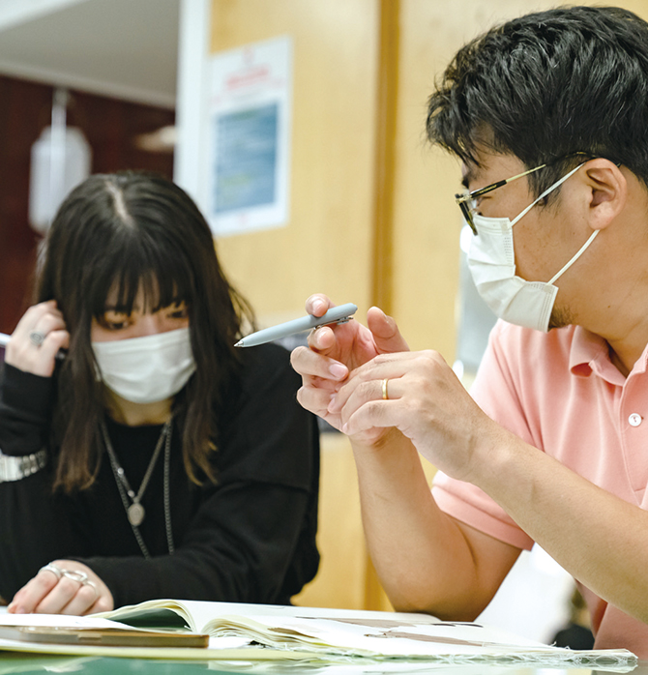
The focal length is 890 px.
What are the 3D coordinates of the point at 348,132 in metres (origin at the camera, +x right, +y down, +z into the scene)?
(0.07, -0.57, 2.47)

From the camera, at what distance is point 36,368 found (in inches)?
56.0

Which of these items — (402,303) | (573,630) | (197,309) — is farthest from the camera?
(402,303)

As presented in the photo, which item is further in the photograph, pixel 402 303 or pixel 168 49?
pixel 168 49

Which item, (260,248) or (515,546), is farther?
(260,248)

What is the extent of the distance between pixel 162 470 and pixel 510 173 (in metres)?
0.74

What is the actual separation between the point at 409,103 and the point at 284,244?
0.53 metres

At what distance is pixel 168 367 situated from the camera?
1.40m

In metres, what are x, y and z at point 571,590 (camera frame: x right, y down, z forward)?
(0.58, 0.60, 2.10)

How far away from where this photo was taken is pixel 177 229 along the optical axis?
56.1 inches

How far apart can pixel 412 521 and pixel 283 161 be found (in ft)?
5.58

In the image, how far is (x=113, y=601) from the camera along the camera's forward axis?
110 centimetres

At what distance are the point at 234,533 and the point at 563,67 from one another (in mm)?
777

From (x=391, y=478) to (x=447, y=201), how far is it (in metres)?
1.32

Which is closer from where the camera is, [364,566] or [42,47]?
[364,566]

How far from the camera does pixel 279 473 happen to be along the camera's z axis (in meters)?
1.36

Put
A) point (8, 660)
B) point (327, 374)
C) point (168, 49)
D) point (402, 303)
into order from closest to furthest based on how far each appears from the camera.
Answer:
point (8, 660)
point (327, 374)
point (402, 303)
point (168, 49)

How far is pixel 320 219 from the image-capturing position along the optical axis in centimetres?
252

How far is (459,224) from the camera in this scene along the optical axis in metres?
2.25

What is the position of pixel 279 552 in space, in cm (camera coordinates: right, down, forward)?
(-7, 32, 132)

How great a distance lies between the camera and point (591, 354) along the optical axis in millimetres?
1141

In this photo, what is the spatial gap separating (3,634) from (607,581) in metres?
0.57

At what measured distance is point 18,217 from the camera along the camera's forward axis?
3.73 metres
